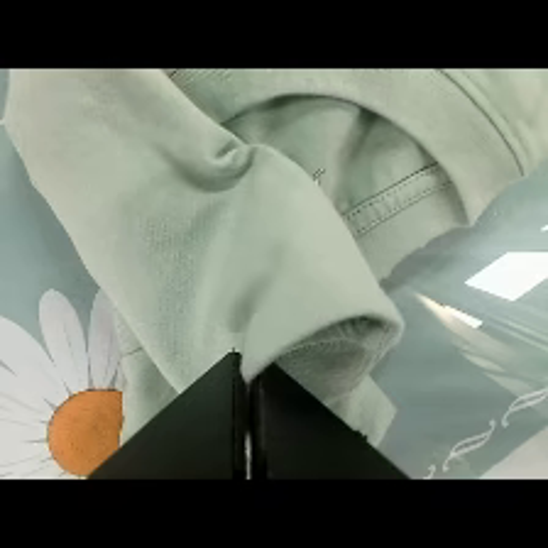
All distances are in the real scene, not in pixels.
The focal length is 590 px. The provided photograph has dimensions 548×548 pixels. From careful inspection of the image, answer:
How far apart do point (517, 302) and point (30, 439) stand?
220 millimetres

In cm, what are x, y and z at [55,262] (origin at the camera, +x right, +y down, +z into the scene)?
(-7.4, -0.8, 21.8)

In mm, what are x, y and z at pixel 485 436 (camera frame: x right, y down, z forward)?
(112, 75, 285)

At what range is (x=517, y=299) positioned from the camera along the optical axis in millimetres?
273

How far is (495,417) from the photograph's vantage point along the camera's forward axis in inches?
11.18

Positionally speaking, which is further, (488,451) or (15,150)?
(488,451)

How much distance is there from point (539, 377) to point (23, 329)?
23.6cm

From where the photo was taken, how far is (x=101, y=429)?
0.234m

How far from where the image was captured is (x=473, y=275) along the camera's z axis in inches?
10.42

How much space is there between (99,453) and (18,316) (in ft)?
0.210

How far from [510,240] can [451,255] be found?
30 mm

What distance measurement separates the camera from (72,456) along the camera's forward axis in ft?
0.766

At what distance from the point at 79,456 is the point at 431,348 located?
15.9 centimetres

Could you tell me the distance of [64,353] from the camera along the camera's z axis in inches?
8.89

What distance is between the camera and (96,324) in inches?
8.92

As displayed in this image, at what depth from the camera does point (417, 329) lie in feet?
0.864

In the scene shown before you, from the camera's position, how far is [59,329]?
8.80 inches

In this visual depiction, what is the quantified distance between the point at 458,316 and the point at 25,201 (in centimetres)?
18.9

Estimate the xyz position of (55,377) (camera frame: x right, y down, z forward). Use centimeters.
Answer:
(-7.7, 3.7, 22.6)
